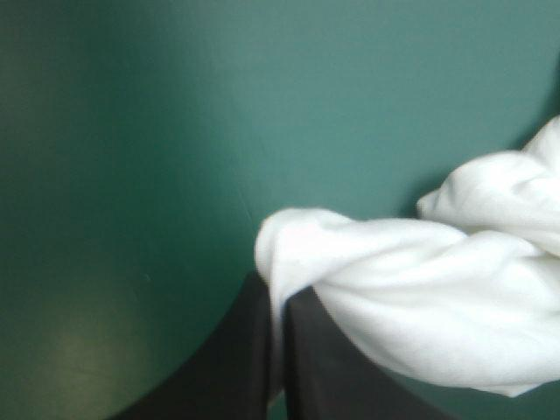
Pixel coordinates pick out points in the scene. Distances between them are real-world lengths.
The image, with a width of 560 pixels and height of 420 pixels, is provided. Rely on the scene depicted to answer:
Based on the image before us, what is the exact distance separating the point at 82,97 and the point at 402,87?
8.26 inches

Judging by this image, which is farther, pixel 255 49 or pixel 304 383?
pixel 255 49

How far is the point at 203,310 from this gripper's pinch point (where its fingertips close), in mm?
174

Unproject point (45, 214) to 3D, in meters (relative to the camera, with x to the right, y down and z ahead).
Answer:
(-0.149, 0.017, 0.282)

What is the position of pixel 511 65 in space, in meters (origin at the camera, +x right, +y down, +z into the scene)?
(0.155, -0.082, 0.289)

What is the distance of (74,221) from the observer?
11.09 inches

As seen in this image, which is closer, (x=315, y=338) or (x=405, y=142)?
(x=315, y=338)

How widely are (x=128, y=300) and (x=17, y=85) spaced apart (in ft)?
0.515

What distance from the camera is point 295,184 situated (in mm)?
284

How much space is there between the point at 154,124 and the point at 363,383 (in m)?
0.246

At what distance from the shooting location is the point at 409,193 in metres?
0.285

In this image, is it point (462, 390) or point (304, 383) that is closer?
point (304, 383)

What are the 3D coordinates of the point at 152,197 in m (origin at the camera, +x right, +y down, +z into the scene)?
(-0.081, 0.006, 0.283)

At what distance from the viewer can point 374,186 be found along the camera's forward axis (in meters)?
0.285

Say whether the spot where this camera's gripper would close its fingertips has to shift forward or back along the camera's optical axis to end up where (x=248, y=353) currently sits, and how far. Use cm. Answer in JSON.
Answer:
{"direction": "back", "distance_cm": 4.3}

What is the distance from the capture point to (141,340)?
0.909 feet

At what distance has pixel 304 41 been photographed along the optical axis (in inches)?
11.30

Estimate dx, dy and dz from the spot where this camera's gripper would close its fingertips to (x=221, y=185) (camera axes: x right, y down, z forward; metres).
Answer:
(-0.037, -0.033, 0.163)

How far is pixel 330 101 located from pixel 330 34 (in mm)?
44

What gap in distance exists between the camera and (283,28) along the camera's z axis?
28.7cm

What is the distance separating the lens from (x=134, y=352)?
27.6 cm

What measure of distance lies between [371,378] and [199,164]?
0.751ft

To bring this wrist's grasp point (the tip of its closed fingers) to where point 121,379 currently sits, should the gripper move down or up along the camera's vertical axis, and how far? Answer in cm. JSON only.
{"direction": "down", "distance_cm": 8.9}

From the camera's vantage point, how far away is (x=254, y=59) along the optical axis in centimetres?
28.6

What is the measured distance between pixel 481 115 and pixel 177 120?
20.0cm
